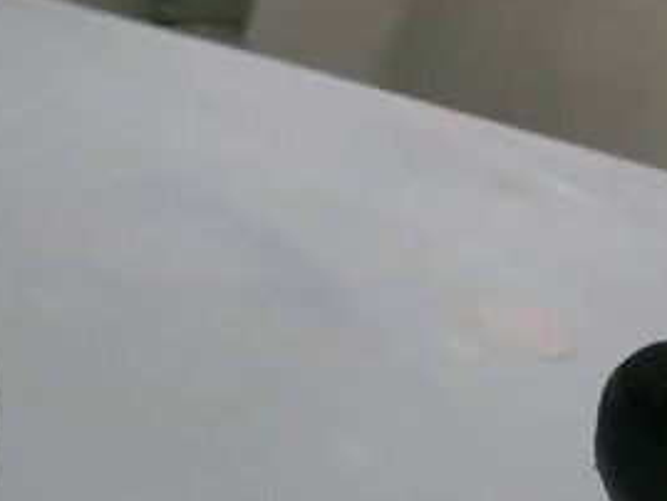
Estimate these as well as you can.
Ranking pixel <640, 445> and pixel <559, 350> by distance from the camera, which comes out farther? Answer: pixel <559, 350>
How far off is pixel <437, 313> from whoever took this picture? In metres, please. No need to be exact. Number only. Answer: 0.38
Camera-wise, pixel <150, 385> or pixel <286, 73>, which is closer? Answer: pixel <150, 385>
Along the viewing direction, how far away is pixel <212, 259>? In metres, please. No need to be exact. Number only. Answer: 0.35
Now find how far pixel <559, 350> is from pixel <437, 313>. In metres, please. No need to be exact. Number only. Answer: 0.05
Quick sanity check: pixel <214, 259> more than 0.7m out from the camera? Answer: No.
